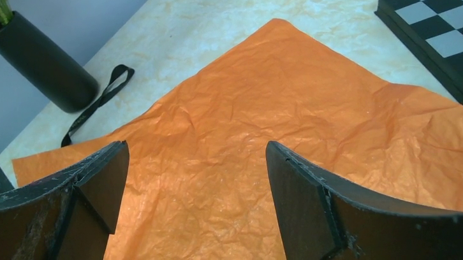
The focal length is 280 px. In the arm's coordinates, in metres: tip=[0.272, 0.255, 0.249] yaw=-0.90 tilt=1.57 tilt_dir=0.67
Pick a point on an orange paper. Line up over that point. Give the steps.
Orange paper: pixel (282, 91)
Spot straight below the gripper: (269, 249)
Error right in the picture ≈ 0.057 m
Error up in the picture ≈ 0.223 m
Picture right, in the arm's axes = (cos(yaw), sin(yaw)) = (cos(-0.90), sin(-0.90)) = (0.622, -0.783)
Picture up, in the arm's axes = (-sin(yaw), cos(yaw)) = (0.783, 0.622)
Move = error right × picture right + error up × picture up = 0.057 × (0.622, -0.783) + 0.223 × (0.783, 0.622) = (0.210, 0.094) m
Target = tip + move = (0.272, 0.255) + (0.210, 0.094) = (0.482, 0.349) m
Distance to move = √(0.210² + 0.094²) = 0.230 m
Lined up already (within 0.02 m)? 0.230 ≥ 0.02, so no
